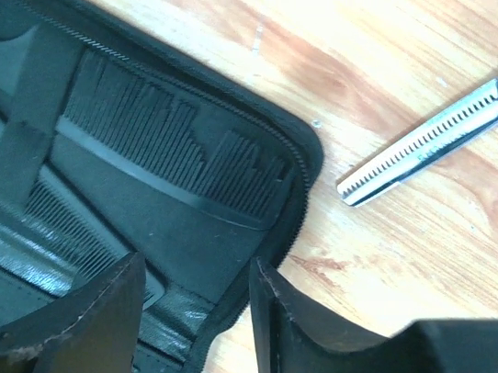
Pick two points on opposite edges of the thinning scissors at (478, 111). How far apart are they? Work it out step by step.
Actual size ≈ 1.4 cm
Edges: (468, 95), (489, 128)
Apparent size = √((489 − 468)² + (128 − 95)²) = 39 px
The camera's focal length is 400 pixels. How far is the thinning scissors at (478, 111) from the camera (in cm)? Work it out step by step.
Depth = focal length × actual size ÷ apparent size = 400 × 1.4 ÷ 39 = 14.4 cm
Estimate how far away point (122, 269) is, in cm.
12.9
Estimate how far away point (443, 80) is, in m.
0.138
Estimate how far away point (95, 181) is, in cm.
16.2
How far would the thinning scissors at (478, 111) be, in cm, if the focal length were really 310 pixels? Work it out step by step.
Depth = focal length × actual size ÷ apparent size = 310 × 1.4 ÷ 39 = 11.1 cm
